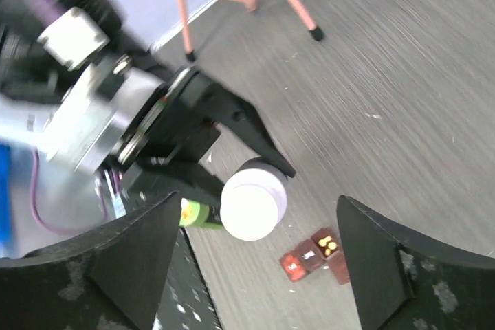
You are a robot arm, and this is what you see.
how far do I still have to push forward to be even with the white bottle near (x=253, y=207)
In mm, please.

23 mm.

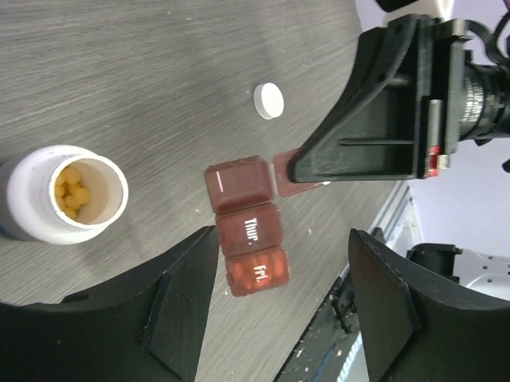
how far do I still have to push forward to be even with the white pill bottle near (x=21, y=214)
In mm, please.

8 mm.

